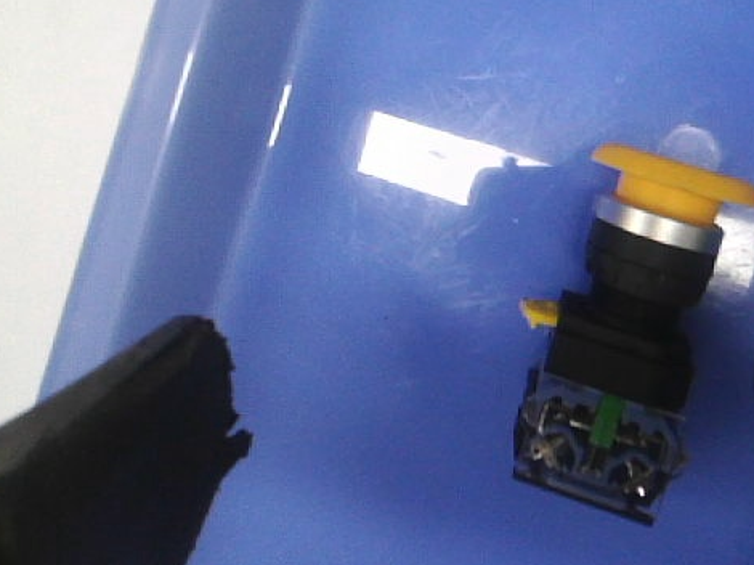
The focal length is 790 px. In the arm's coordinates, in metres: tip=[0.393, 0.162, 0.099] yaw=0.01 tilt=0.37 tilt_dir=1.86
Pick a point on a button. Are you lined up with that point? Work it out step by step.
Button: at (629, 313)
Going straight down, the gripper lands at: (518, 317)
Offset right in the picture ≈ 0.025 m
Offset up in the picture ≈ 0.007 m
Picture right, in the arm's axes = (cos(yaw), sin(yaw)) = (cos(0.01), sin(0.01)) = (1.000, 0.010)
Picture up, in the arm's axes = (-sin(yaw), cos(yaw)) = (-0.010, 1.000)
Move = offset right × picture right + offset up × picture up = 0.025 × (1.000, 0.010) + 0.007 × (-0.010, 1.000) = (0.025, 0.007) m
Goal = tip + move = (0.393, 0.162) + (0.025, 0.007) = (0.418, 0.169) m
Length of the move = √(0.025² + 0.007²) = 0.026 m
Lined up (within 0.02 m)? 0.026 ≥ 0.02, so no
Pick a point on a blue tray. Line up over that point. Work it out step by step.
Blue tray: at (462, 24)
Going straight down, the gripper lands at: (518, 317)
Offset right in the picture ≈ -0.017 m
Offset up in the picture ≈ 0.073 m
Picture right, in the arm's axes = (cos(yaw), sin(yaw)) = (cos(0.01), sin(0.01)) = (1.000, 0.010)
Picture up, in the arm's axes = (-sin(yaw), cos(yaw)) = (-0.010, 1.000)
Move = offset right × picture right + offset up × picture up = -0.017 × (1.000, 0.010) + 0.073 × (-0.010, 1.000) = (-0.018, 0.073) m
Goal = tip + move = (0.393, 0.162) + (-0.018, 0.073) = (0.375, 0.235) m
Length of the move = √((-0.018)² + 0.073²) = 0.075 m
Lined up to begin with (within 0.02 m)? 0.075 ≥ 0.02, so no
